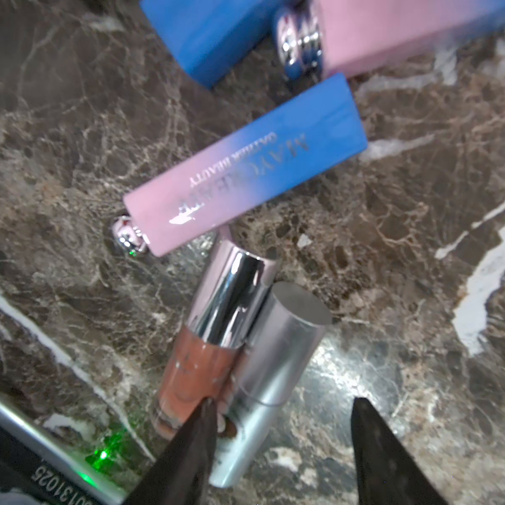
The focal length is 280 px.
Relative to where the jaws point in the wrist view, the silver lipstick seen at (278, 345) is 2.3 cm up.
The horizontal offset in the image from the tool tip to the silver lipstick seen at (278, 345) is 0.2 cm left.
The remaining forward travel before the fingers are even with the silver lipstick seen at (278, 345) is 0.5 cm.
